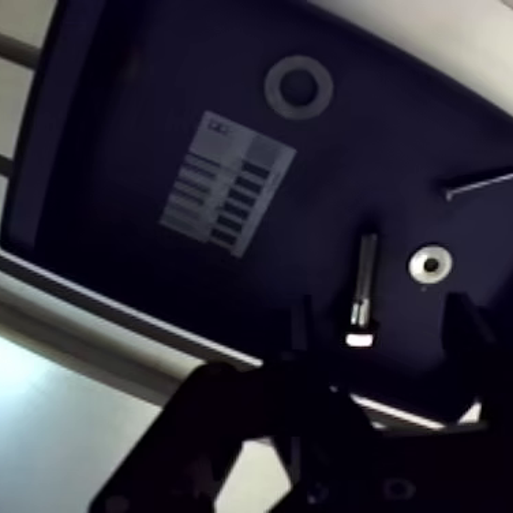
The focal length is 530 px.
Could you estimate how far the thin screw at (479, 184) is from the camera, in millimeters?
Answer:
The thin screw at (479, 184) sits about 186 millimeters away.
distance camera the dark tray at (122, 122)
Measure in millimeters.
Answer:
I'd estimate 181 millimeters.
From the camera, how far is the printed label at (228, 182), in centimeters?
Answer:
19.2 centimeters or so.
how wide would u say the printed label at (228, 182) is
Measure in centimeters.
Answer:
About 3.5 centimeters, judging by the image.
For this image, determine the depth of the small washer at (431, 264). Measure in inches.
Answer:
I'd estimate 8.2 inches.
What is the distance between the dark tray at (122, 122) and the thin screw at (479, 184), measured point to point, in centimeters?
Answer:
Approximately 13.5 centimeters.
